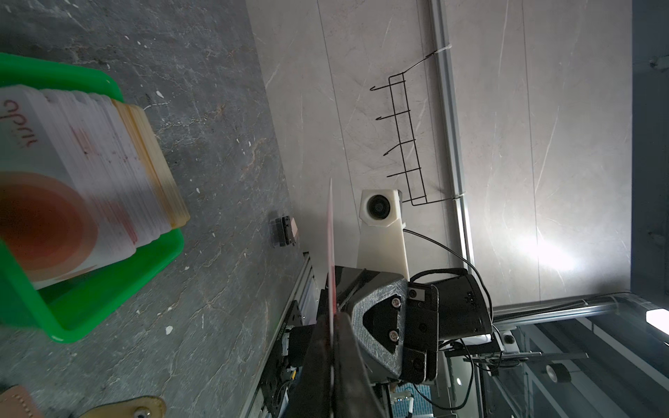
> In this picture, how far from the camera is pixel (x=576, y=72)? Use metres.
0.598
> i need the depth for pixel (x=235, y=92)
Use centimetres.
43.9
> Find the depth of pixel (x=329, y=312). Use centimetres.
9.2
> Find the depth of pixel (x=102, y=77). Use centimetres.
15.5
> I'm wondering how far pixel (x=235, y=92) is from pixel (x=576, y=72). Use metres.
0.834
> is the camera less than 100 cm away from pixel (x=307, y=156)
yes
